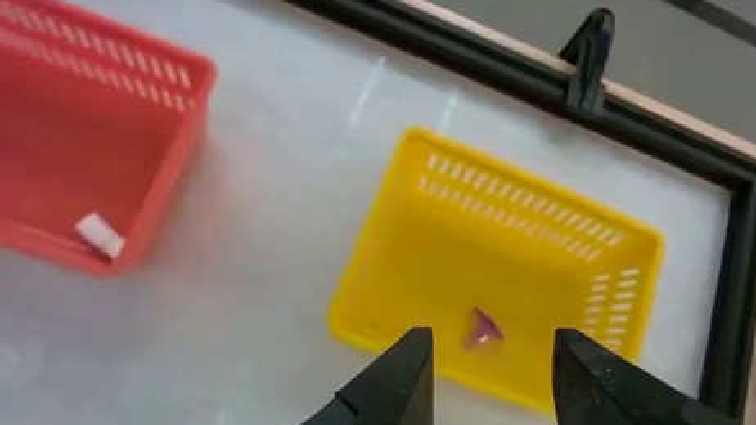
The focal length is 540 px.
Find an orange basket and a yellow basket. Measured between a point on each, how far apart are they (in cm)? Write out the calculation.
Orange basket: at (56, 116), depth ≈ 28.5 cm
Yellow basket: at (498, 280), depth ≈ 32.3 cm
Difference across the image ≈ 25.6 cm
Depth difference = 32.3 − 28.5 = 3.8 cm
Distance = √(difference across the image² + depth difference²) = √(25.6² + 3.8²) = 25.9 cm
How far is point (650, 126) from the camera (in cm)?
35.7
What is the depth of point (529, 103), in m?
0.357
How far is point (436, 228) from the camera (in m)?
0.320
